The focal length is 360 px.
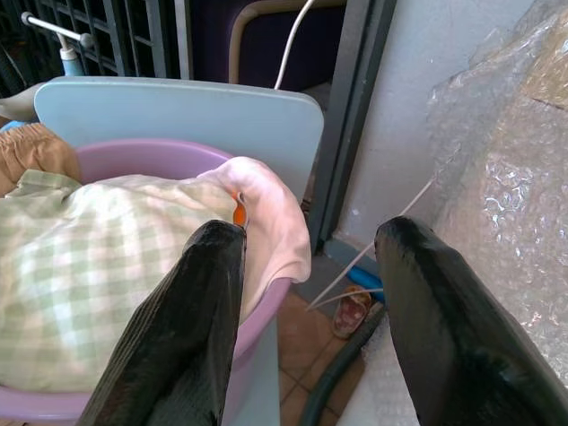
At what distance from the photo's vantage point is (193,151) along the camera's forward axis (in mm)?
451

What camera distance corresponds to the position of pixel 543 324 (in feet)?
0.665

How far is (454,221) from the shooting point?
254 mm

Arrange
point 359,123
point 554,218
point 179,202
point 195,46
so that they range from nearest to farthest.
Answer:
point 554,218, point 179,202, point 359,123, point 195,46

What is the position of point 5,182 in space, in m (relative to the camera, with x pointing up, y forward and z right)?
(0.030, 0.354, -0.274)

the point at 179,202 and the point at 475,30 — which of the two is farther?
the point at 475,30

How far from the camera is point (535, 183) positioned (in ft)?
0.635

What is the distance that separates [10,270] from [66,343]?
0.280 feet

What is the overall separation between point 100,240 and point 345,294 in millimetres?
751

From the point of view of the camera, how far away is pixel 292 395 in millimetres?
816

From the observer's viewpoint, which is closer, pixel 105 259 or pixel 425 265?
pixel 425 265

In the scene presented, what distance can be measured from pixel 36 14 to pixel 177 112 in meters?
1.447

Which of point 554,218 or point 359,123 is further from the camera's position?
point 359,123

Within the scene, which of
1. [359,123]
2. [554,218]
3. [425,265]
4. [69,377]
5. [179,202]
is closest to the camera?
[425,265]

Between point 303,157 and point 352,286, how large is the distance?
587 mm

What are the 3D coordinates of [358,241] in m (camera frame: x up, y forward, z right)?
(-0.082, 1.029, 0.212)

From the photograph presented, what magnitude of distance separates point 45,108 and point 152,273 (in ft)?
0.990

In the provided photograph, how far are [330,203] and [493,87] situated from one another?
77.6cm

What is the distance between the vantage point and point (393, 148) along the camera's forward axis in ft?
2.825

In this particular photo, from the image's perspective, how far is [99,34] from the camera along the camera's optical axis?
1253 millimetres

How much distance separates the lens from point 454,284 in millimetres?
67

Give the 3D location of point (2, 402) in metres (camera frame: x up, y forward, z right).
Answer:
(-0.116, 0.223, -0.173)

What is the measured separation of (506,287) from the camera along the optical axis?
21.5 cm
